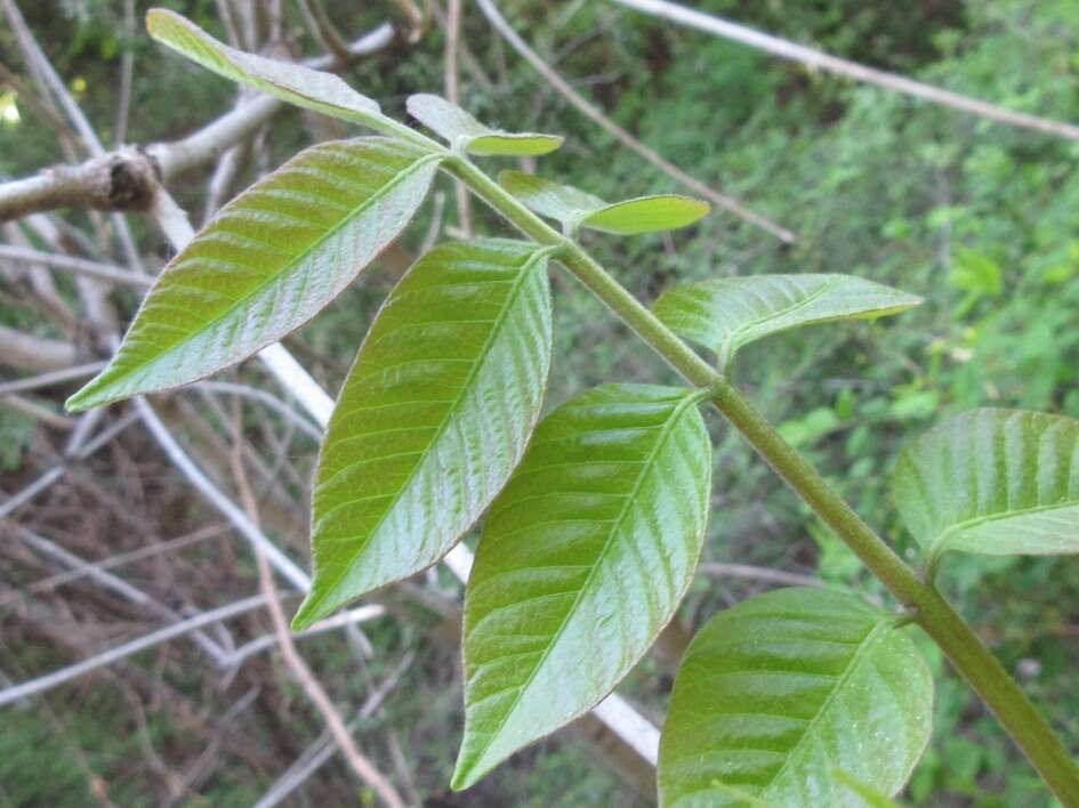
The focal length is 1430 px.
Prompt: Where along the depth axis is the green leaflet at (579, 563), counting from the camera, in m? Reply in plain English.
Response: Approximately 0.225 metres.

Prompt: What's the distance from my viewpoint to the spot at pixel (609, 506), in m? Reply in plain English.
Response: The depth is 0.229 metres.

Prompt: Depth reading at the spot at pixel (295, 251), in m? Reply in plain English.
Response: About 0.233 metres from the camera.

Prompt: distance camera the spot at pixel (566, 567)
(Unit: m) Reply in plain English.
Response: The depth is 0.224 metres.

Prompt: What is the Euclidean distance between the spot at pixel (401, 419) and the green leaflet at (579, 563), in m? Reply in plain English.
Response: Looks like 0.036 metres.

